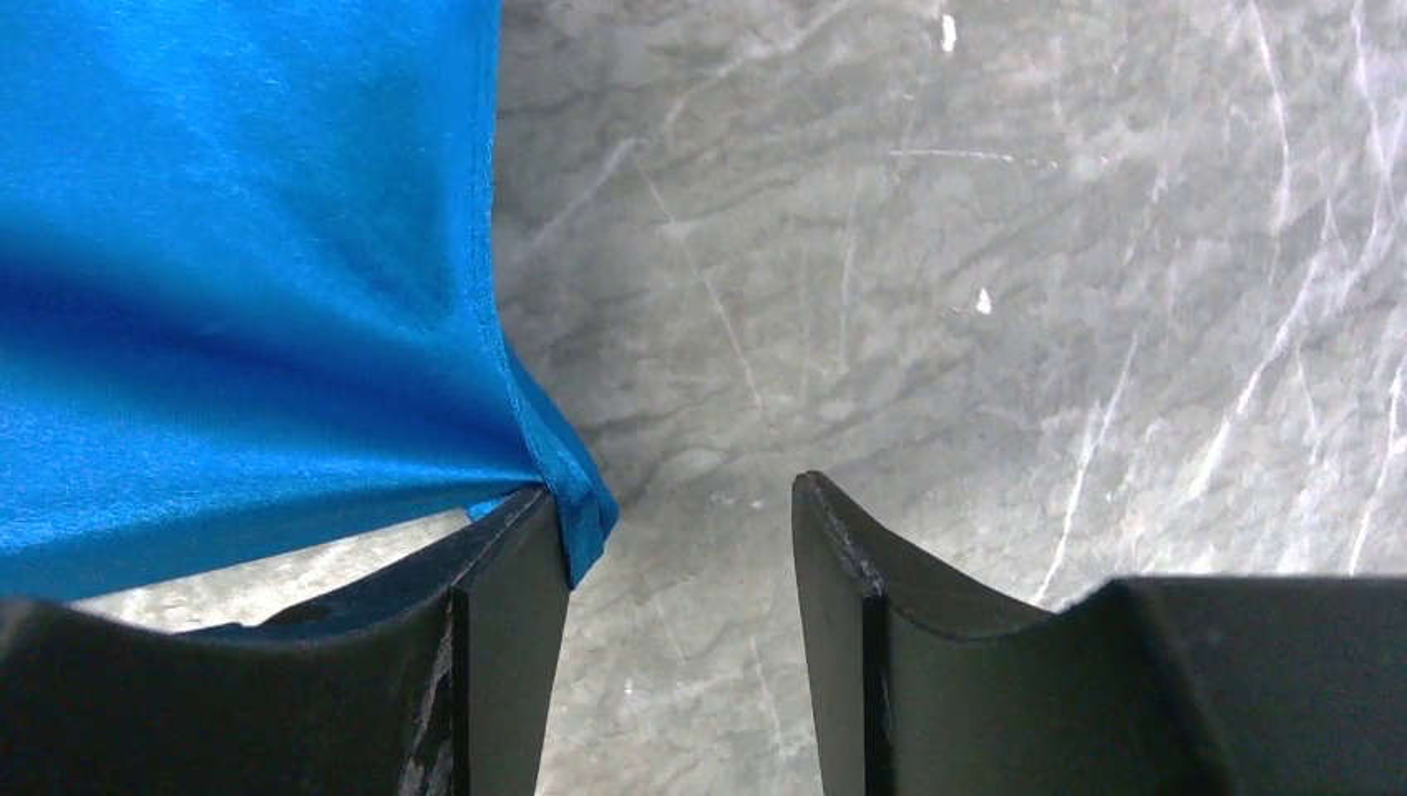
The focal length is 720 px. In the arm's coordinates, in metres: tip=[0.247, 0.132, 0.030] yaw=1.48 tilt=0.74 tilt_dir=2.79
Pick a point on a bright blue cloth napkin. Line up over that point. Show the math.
Bright blue cloth napkin: pixel (271, 397)
Spot straight below the gripper: (669, 455)
Offset right in the picture: about -0.085 m
Offset up in the picture: about 0.017 m
Picture right, in the arm's axes = (cos(yaw), sin(yaw)) = (cos(1.48), sin(1.48)) = (0.091, 0.996)
Picture up, in the arm's axes = (-sin(yaw), cos(yaw)) = (-0.996, 0.091)
Move = offset right * picture right + offset up * picture up = -0.085 * (0.091, 0.996) + 0.017 * (-0.996, 0.091) = (-0.025, -0.083) m
Goal = tip + move = (0.247, 0.132) + (-0.025, -0.083) = (0.222, 0.049) m
Distance to move = sqrt((-0.025)^2 + (-0.083)^2) = 0.087 m
Lined up before the move (within 0.02 m)? 0.087 >= 0.02, so no
